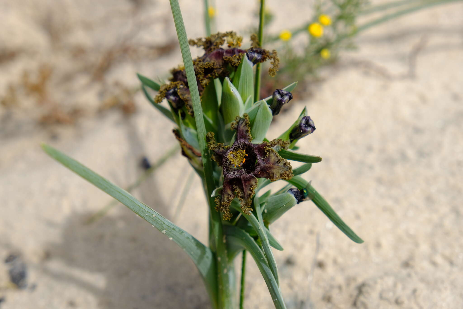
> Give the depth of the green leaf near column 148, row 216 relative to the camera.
roughly 18.3 cm
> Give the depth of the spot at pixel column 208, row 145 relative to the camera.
roughly 18.5 cm
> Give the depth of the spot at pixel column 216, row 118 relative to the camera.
roughly 21.2 cm
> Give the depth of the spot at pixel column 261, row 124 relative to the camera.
roughly 18.3 cm
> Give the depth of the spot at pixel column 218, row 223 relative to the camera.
roughly 21.0 cm
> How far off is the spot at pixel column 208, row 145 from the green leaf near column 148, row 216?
roughly 4.3 cm
